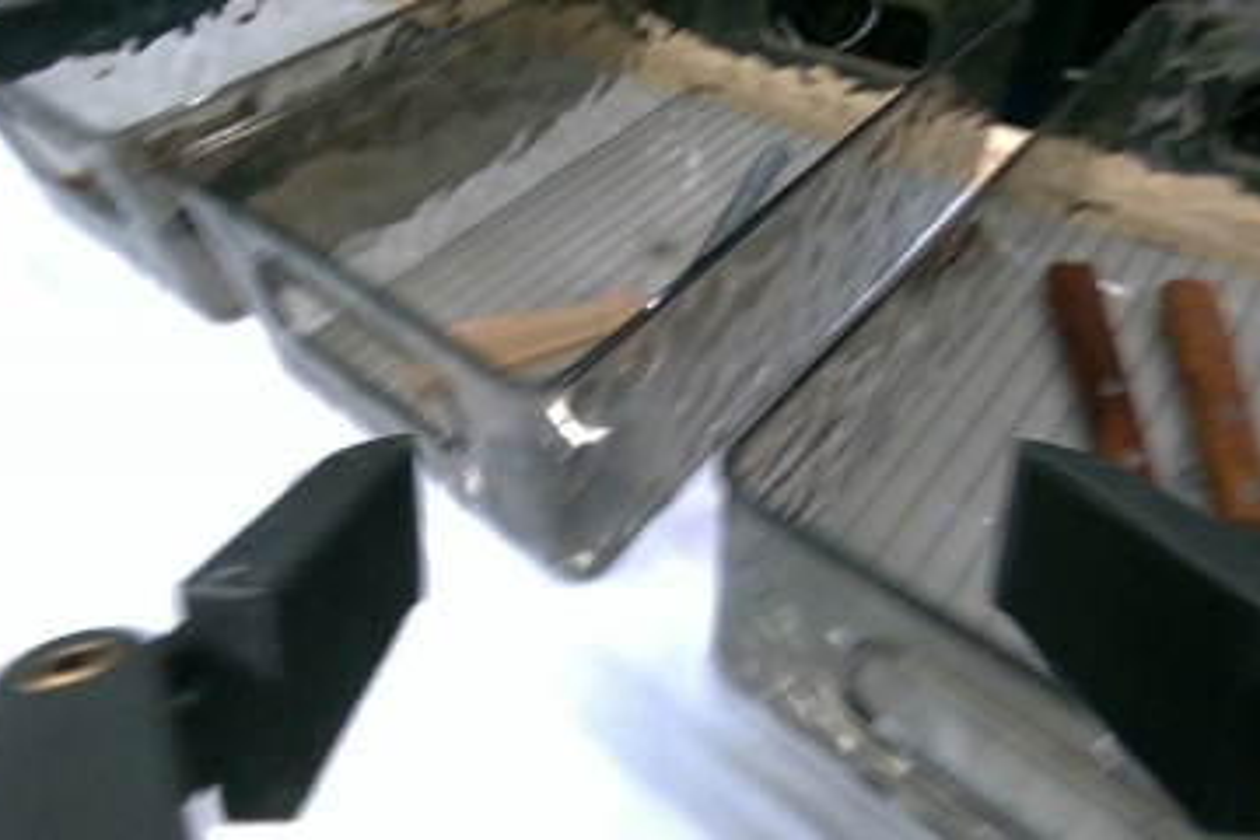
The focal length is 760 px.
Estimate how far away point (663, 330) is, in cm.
16.9
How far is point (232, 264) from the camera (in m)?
0.22
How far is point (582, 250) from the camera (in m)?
0.30
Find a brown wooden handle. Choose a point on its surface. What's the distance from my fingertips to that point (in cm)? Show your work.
Where the fingertips would meet: at (692, 464), depth ≈ 11.2 cm
Brown wooden handle: at (1244, 502), depth ≈ 19.6 cm
Forward = object depth - fingertip depth = 19.6 - 11.2 = 8.4 cm
Right of the fingertips ≈ 15.0 cm
Down from the fingertips ≈ 1.5 cm
Distance = √(forward² + right² + down²) = √(8.4² + 15.0² + 1.5²) = 17.3 cm
